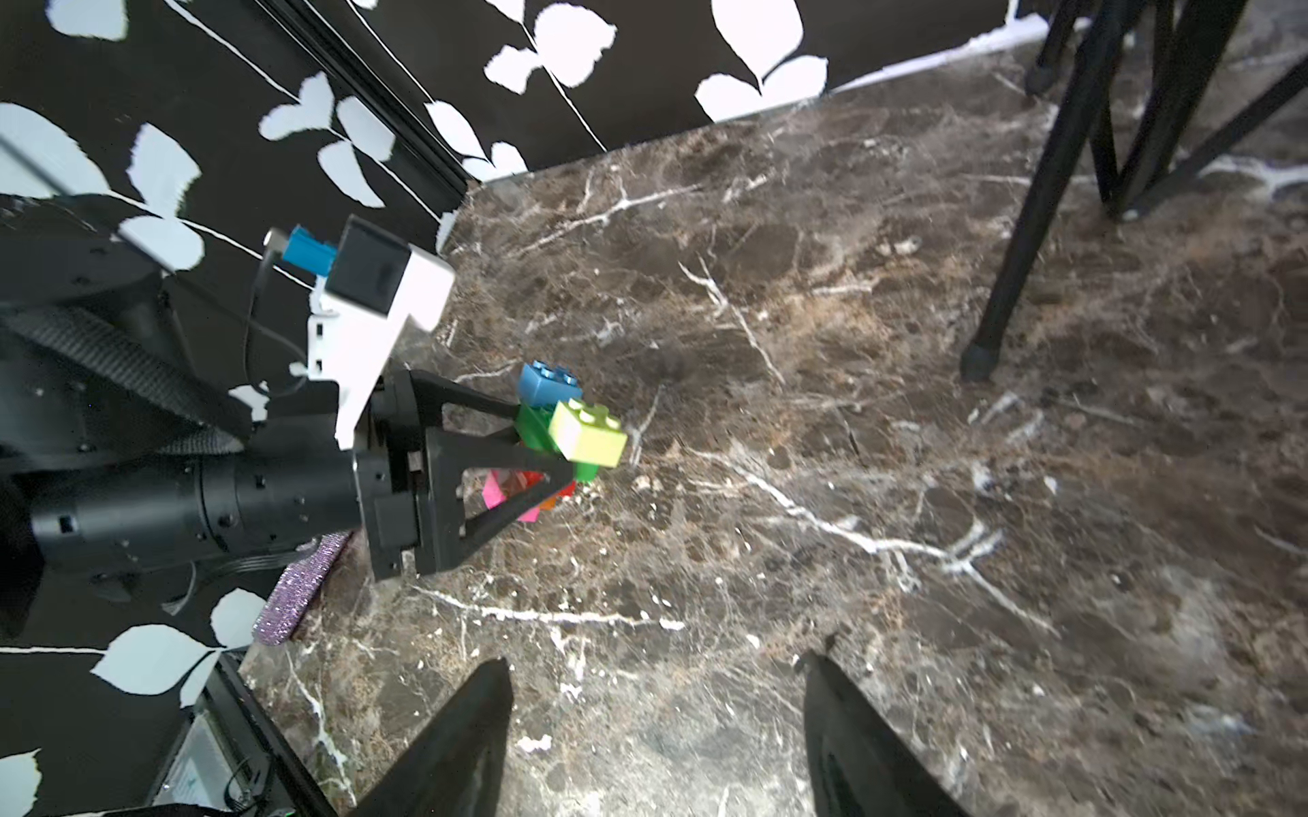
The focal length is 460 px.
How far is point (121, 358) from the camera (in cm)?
15.6
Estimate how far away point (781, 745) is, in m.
0.262
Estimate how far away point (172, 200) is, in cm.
51.6
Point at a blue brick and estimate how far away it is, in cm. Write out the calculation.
Position in the image: (547, 384)
Endpoints: (520, 379), (581, 397)
Apparent size = sqrt((581 - 520)**2 + (397 - 379)**2) = 64 px
True size ~ 4.2 cm
Depth = focal length * true size / apparent size = 460 * 4.2 / 64 = 30.2 cm
